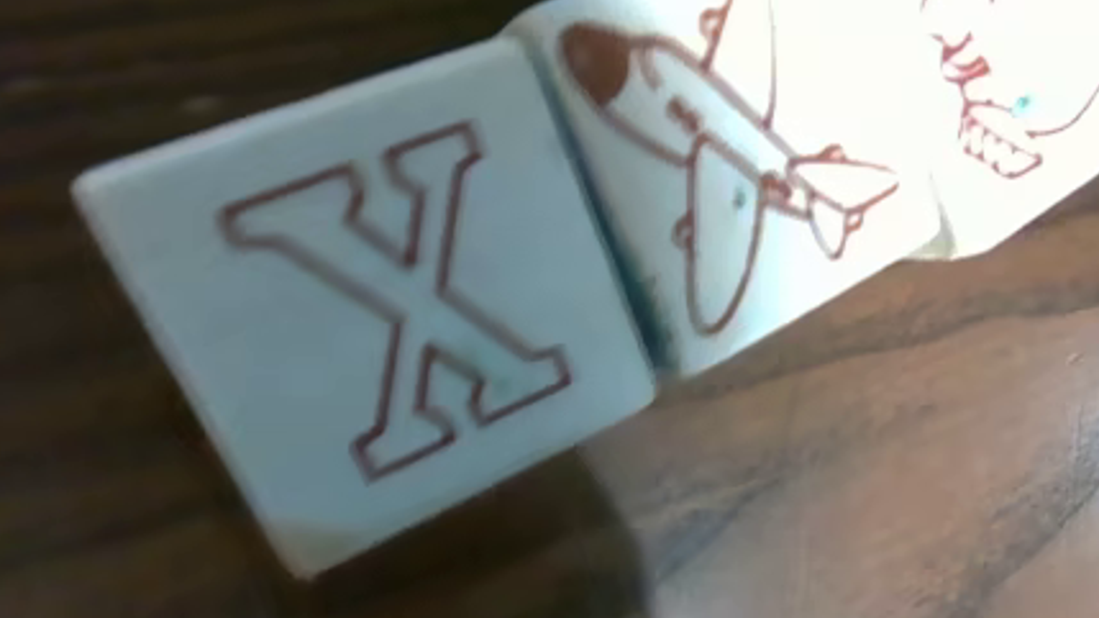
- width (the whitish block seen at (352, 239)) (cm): 3
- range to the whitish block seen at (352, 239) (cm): 5
